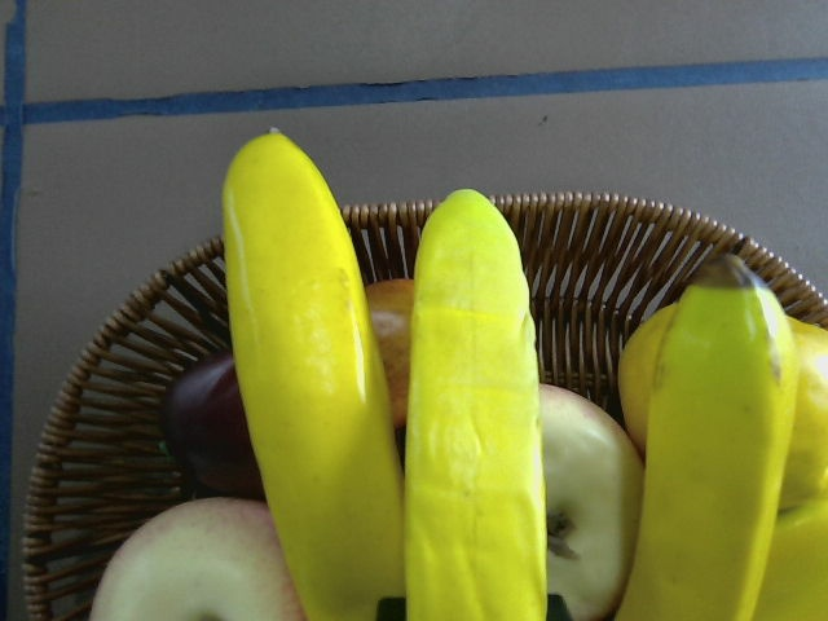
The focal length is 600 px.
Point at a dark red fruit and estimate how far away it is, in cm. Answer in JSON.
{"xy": [202, 410], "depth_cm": 20.1}
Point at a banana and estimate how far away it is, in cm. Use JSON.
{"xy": [308, 362], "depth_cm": 15.4}
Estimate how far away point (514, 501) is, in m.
0.117
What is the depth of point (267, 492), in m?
0.159
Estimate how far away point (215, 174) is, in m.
0.270
